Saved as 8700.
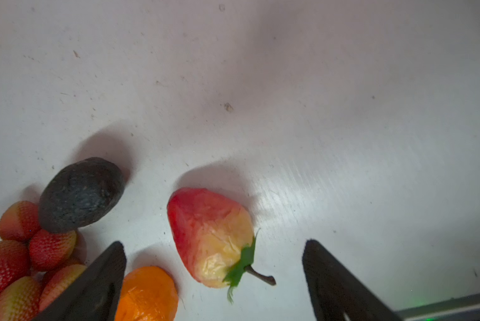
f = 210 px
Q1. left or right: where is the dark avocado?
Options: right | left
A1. left

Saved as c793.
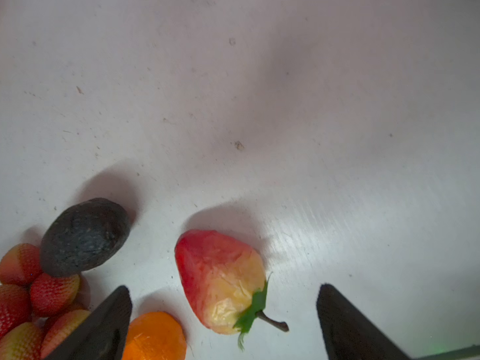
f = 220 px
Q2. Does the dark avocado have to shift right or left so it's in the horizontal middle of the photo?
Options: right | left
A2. right

